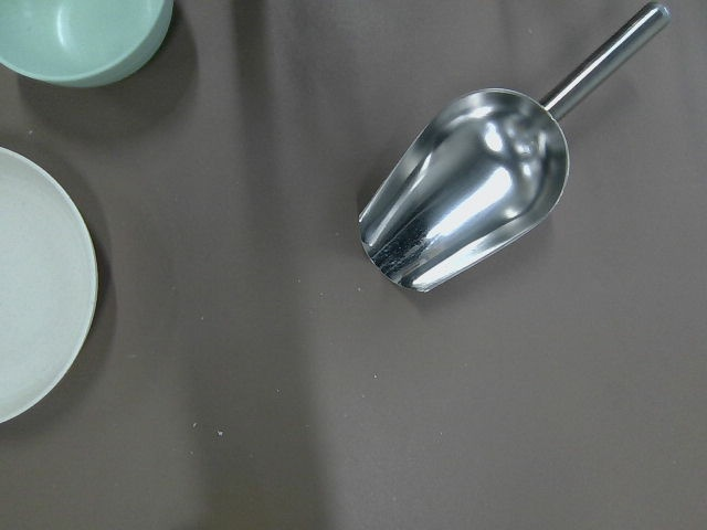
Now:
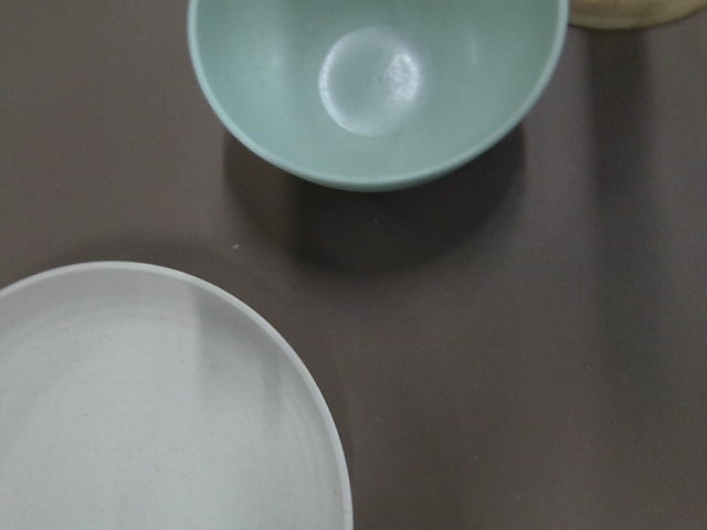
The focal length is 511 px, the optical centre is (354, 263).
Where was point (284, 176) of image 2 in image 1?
[56, 87]
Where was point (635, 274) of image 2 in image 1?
[261, 127]
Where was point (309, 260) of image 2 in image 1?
[76, 136]
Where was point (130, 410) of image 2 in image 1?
out of view
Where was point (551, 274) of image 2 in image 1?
[215, 131]
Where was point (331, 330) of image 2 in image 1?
[92, 176]
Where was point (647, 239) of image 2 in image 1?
[267, 106]
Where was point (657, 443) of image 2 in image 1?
[274, 218]
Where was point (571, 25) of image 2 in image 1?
out of view
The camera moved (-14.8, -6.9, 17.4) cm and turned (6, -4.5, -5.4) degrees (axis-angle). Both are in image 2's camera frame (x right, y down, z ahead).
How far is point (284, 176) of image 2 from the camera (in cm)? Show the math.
In image 1: (56, 87)
Lens distortion: small
With the camera's turn undone = (56, 87) rotated by (-6, 4.5, 5.4) degrees = (130, 127)
Parallax in x = 130 - 284 = -154 px
Pixels from centre = 130 - 354 = -224 px
Depth = (focal length * move right - pixels from centre * move ahead) / parallax = (511 * (-14.8) - (-224) * 17.4) / (-154) = (-7562.8 - (-3897.6)) / (-154) = -3665.2 / (-154) = 23.8 cm
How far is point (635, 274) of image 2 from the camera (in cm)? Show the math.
In image 1: (261, 127)
Lens distortion: small
With the camera's turn undone = (261, 127) rotated by (-6, 4.5, 5.4) degrees = (314, 178)
Parallax in x = 314 - 635 = -321 px
Pixels from centre = 314 - 354 = -40 px
Depth = (focal length * move right - pixels from centre * move ahead) / parallax = (511 * (-14.8) - (-40) * 17.4) / (-321) = (-7562.8 - (-696)) / (-321) = -6866.8 / (-321) = 21.4 cm
